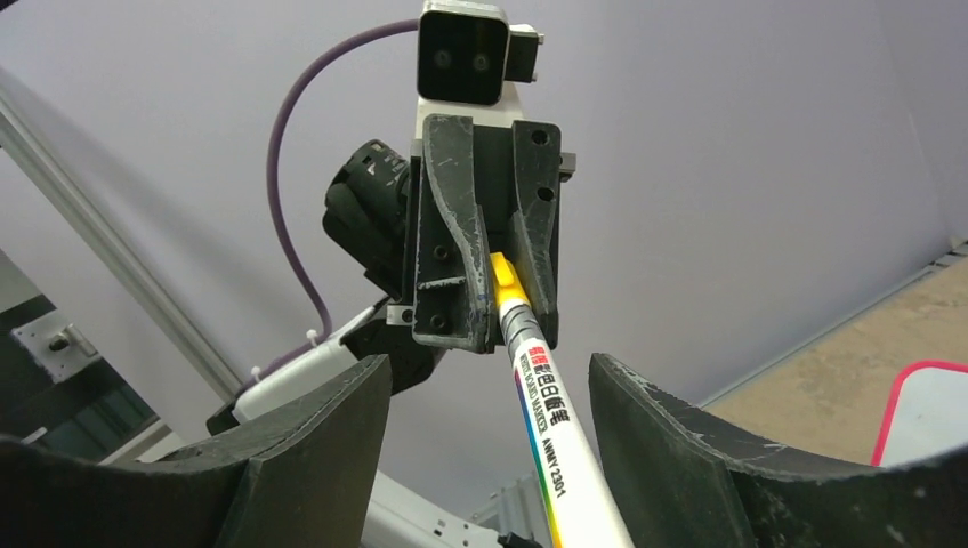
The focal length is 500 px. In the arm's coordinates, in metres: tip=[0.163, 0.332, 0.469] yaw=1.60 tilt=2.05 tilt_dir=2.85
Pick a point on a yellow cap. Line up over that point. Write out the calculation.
Yellow cap: at (509, 290)
Going straight down, the gripper lands at: (486, 368)
Error right in the image ≈ 0.017 m
Error up in the image ≈ 0.013 m
Image right, in the arm's axes = (cos(yaw), sin(yaw)) = (cos(1.60), sin(1.60)) = (-0.029, 1.000)
Image up, in the arm's axes = (-sin(yaw), cos(yaw)) = (-1.000, -0.029)
Move = error right × image right + error up × image up = 0.017 × (-0.029, 1.000) + 0.013 × (-1.000, -0.029) = (-0.013, 0.017) m
Goal = tip + move = (0.163, 0.332) + (-0.013, 0.017) = (0.150, 0.349) m
Distance to move = √((-0.013)² + 0.017²) = 0.021 m
Already lined up (within 0.02 m)? 0.021 ≥ 0.02, so no
